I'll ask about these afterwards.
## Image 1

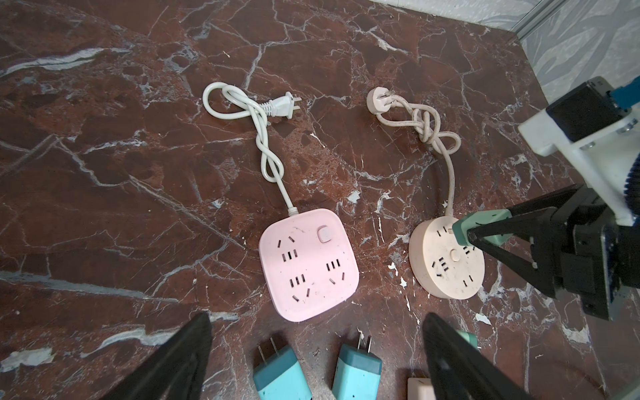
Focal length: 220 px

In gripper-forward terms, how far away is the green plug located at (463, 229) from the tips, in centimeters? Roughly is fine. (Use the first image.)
15
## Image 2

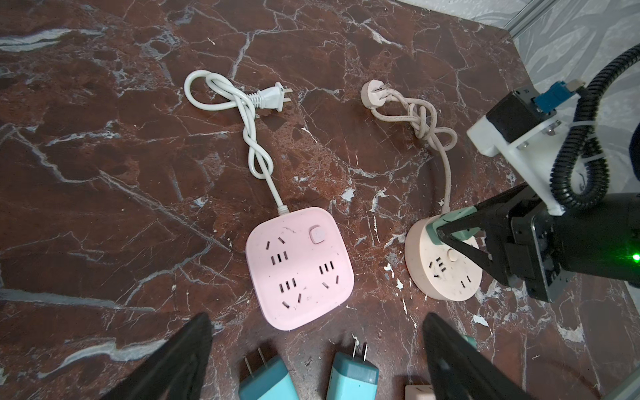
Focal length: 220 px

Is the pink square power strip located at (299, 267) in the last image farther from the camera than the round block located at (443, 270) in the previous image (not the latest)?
nope
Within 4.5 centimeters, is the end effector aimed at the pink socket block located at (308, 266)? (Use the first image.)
nope
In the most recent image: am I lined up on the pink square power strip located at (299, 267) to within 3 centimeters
nope
